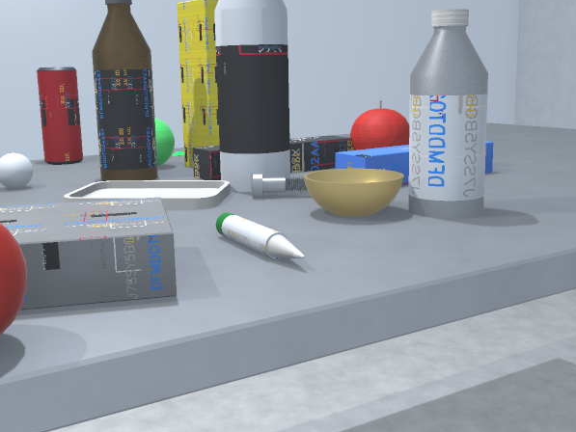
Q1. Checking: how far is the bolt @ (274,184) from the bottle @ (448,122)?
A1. 19.2 centimetres.

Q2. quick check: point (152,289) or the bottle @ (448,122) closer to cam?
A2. Point (152,289).

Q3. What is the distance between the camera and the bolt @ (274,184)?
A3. 70.0 centimetres.

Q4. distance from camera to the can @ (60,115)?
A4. 97.4 centimetres.

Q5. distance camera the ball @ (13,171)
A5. 77.4 centimetres.

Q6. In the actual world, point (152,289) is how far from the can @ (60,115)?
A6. 64.4 centimetres.

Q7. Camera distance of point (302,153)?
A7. 87.1 centimetres.

